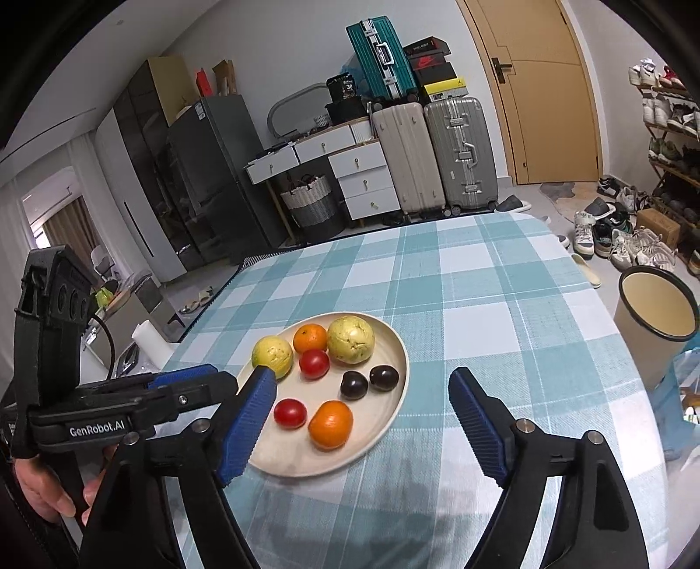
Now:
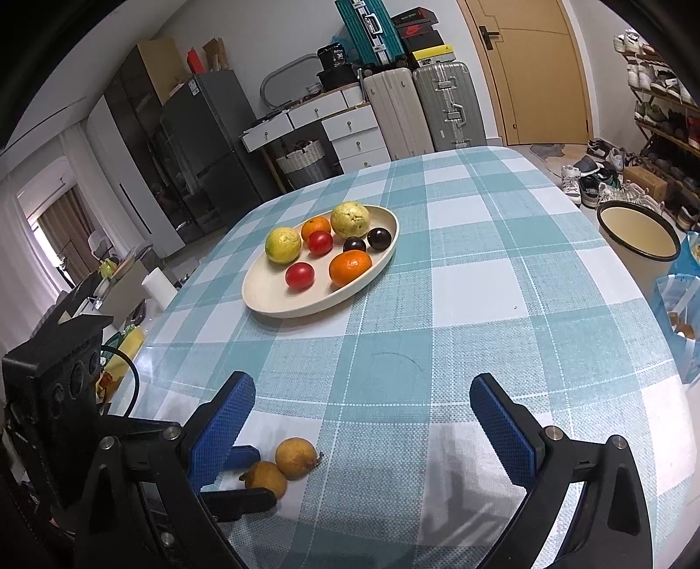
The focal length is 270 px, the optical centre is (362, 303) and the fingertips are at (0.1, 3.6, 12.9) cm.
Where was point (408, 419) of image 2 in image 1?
out of view
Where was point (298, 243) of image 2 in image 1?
[289, 359]
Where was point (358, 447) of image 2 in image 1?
out of view
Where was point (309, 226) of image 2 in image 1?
[303, 338]
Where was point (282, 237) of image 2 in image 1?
[269, 355]
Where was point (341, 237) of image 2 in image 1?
[340, 361]
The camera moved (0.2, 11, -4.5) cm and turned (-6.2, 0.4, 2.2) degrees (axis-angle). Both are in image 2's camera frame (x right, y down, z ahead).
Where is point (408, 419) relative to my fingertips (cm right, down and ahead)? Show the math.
In image 1: out of view, so can't triangulate
Estimated depth ~ 15.5 cm
Right of the camera ~ 2.9 cm
Down from the camera ~ 7.3 cm
From the fingertips = (right, down, depth) - fingertips = (2.9, 7.3, 15.5) - (0.1, 3.6, 12.9) = (2.8, 3.7, 2.6) cm
Between the fingers? no
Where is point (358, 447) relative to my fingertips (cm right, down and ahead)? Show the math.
In image 1: out of view, so can't triangulate
Estimated depth ~ 15.2 cm
Right of the camera ~ -0.3 cm
Down from the camera ~ 9.1 cm
From the fingertips = (right, down, depth) - fingertips = (-0.3, 9.1, 15.2) - (0.1, 3.6, 12.9) = (-0.4, 5.5, 2.3) cm
Between the fingers? no
